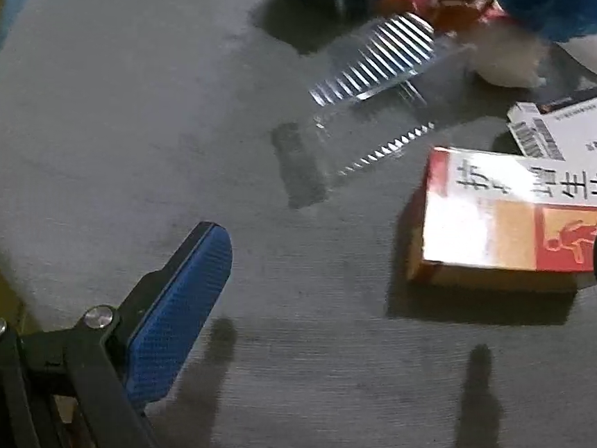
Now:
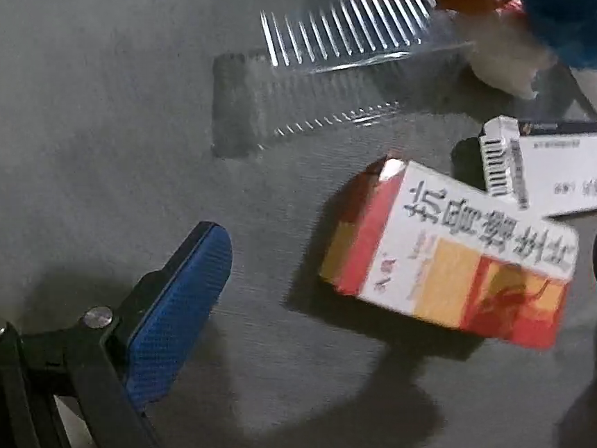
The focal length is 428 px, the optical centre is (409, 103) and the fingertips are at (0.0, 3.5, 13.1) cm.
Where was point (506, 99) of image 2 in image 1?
[521, 93]
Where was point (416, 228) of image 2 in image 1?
[473, 197]
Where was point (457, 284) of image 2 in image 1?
[523, 233]
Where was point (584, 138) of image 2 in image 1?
out of view
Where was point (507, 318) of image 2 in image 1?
[577, 250]
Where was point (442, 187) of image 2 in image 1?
[484, 160]
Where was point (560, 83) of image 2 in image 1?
[566, 68]
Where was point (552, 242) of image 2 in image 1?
[593, 179]
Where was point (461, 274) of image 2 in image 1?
[523, 223]
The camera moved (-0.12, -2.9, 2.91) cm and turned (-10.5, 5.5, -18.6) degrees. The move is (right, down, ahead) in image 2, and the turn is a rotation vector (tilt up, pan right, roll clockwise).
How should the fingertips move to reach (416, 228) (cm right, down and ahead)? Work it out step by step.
In image 1: (473, 197)
Lens distortion: small
With the camera's turn undone = (473, 197) rotated by (10.5, -5.5, 18.6) degrees = (411, 126)
Parallax in y = 126 - 228 = -102 px
Pixels from centre = 126 - 103 = 23 px
Depth = (focal length * move down - pixels from centre * move ahead) / parallax = (428 * (-2.9) - 23 * 2.91) / (-102) = (-1241.2 - 66.93) / (-102) = -1308.13 / (-102) = 12.8 cm
Right of the camera = (x - centre x) * depth / focal length = (416 - 409) * 12.8 / 428 = 0.2 cm
Down from the camera = (y - centre y) * depth / focal length = (228 - 103) * 12.8 / 428 = 3.7 cm
Offset = (right, down, depth) - fingertips = (0.2, 3.7, 12.8) - (0.0, 3.5, 13.1) = (0.2, 0.2, -0.3) cm
If I closed now, would that point be between the fingertips? yes
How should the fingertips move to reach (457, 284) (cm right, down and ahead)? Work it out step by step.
In image 1: (523, 233)
Lens distortion: noticeable, but triangulation still works here
With the camera's turn undone = (523, 233) rotated by (10.5, -5.5, 18.6) degrees = (445, 172)
Parallax in y = 172 - 284 = -112 px
Pixels from centre = 172 - 103 = 69 px
Depth = (focal length * move down - pixels from centre * move ahead) / parallax = (428 * (-2.9) - 69 * 2.91) / (-112) = (-1241.2 - 200.79) / (-112) = -1441.99 / (-112) = 12.9 cm
Right of the camera ~ 1.6 cm
Down from the camera ~ 5.8 cm
Offset = (right, down, depth) - fingertips = (1.6, 5.8, 12.9) - (0.0, 3.5, 13.1) = (1.6, 2.3, -0.2) cm
If I closed now, would that point be between the fingertips? no
